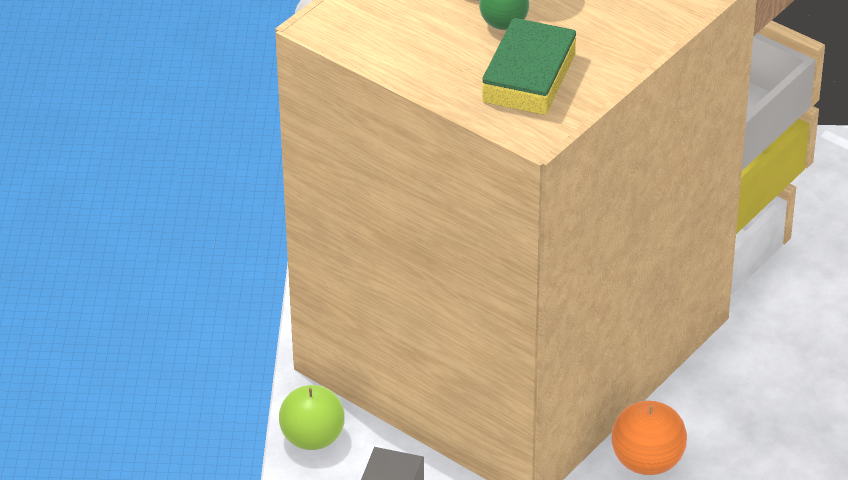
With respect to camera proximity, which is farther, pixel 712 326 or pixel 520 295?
pixel 712 326

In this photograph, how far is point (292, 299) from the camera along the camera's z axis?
2.774 meters

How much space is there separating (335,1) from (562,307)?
1.116 ft

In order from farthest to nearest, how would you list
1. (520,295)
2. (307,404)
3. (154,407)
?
(154,407)
(307,404)
(520,295)

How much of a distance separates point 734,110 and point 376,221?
353mm

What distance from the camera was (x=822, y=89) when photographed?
334.0 centimetres

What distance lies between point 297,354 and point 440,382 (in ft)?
0.630

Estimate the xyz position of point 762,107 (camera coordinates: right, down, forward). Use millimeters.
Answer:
(323, -127, 2768)

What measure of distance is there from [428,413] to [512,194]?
1.118 feet

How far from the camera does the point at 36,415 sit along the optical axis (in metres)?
3.695

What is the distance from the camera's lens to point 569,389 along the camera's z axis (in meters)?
2.654

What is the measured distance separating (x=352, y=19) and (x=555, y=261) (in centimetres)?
28.4

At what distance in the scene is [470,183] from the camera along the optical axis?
2.496 m

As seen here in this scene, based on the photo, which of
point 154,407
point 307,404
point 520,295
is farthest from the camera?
point 154,407

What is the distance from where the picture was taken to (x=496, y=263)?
2.535 m

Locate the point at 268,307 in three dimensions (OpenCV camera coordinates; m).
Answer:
(-0.206, 0.089, 3.839)

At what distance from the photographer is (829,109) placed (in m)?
3.360

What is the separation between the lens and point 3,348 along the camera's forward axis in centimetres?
378.6

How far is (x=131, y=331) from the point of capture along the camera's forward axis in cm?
380.7

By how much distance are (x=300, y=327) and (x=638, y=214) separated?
1.235 feet

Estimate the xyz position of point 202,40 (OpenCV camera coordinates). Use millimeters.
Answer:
(-326, -293, 4258)

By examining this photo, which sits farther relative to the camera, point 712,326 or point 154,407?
point 154,407
